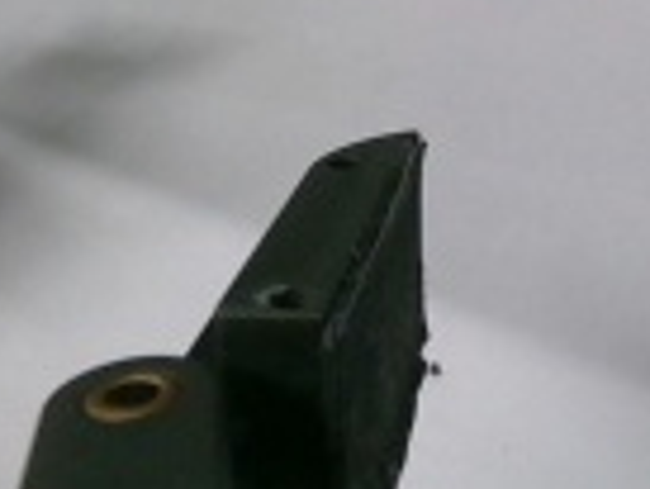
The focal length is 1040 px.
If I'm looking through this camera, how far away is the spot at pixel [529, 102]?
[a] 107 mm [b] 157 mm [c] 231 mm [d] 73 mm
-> c
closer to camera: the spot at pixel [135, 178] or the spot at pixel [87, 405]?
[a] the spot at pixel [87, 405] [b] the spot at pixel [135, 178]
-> a
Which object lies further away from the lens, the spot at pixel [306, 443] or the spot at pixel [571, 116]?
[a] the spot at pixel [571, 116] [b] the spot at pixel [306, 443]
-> a
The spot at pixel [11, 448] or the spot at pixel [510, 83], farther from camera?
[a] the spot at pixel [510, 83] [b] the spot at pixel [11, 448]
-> b
